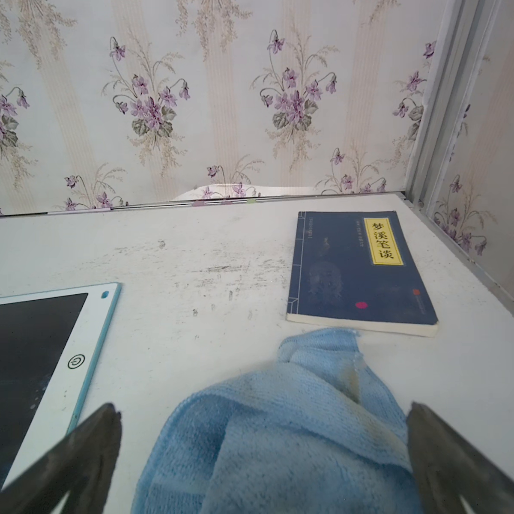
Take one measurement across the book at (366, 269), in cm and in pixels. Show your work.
Actual size ≈ 12.9 cm
Endpoints: (292, 261), (419, 275)
Apparent size = sqrt((419 - 292)^2 + (275 - 261)^2) = 128 px
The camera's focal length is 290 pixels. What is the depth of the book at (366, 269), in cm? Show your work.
Distance from the camera = focal length * actual size / apparent size = 290 * 12.9 / 128 = 29.2 cm
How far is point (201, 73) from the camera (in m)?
0.440
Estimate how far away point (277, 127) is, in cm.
48.5
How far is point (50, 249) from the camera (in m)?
0.370
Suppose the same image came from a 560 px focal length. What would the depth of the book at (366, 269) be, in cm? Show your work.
Distance from the camera = focal length * actual size / apparent size = 560 * 12.9 / 128 = 56.4 cm
